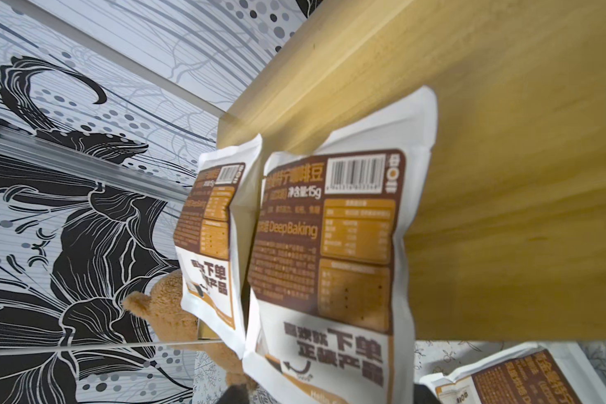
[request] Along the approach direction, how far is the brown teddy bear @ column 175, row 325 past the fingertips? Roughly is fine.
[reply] Around 10 in to go.
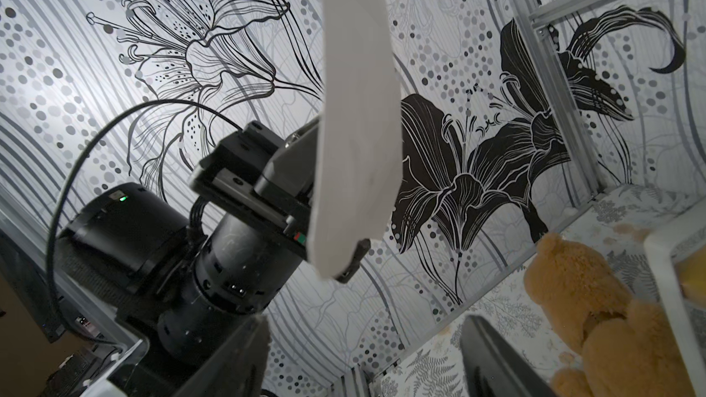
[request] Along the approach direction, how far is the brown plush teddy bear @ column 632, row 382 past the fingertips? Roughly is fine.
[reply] Around 5 in to go.
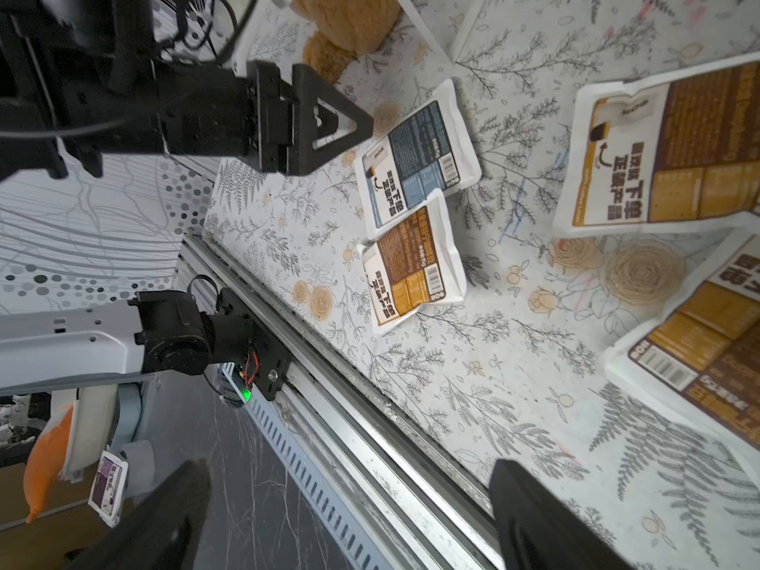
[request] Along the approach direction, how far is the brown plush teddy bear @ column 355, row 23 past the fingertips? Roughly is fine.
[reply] Around 13 in to go.
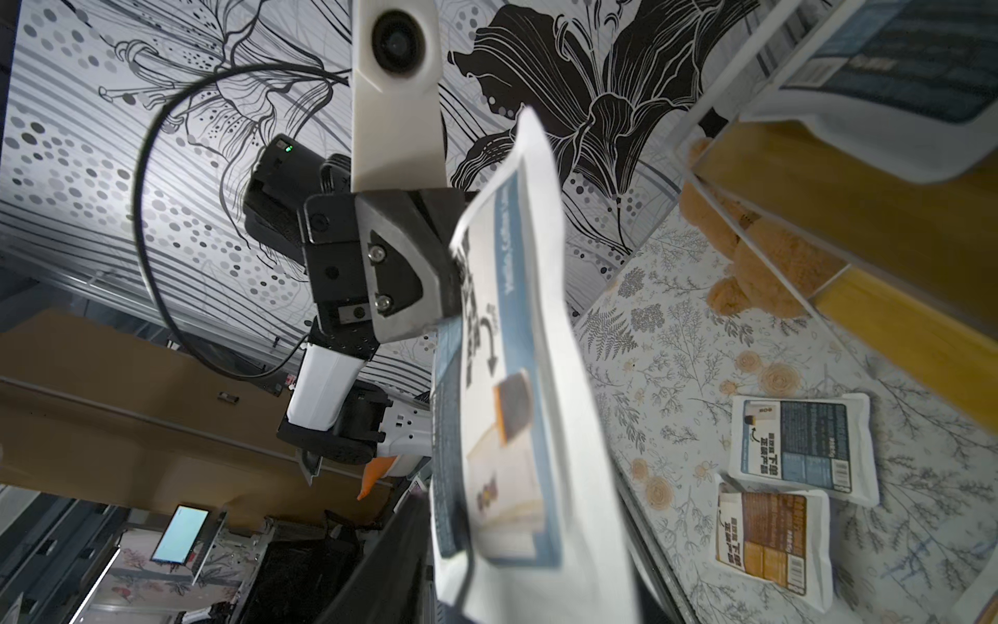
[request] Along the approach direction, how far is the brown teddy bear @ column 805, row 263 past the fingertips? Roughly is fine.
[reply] Around 11 in to go.
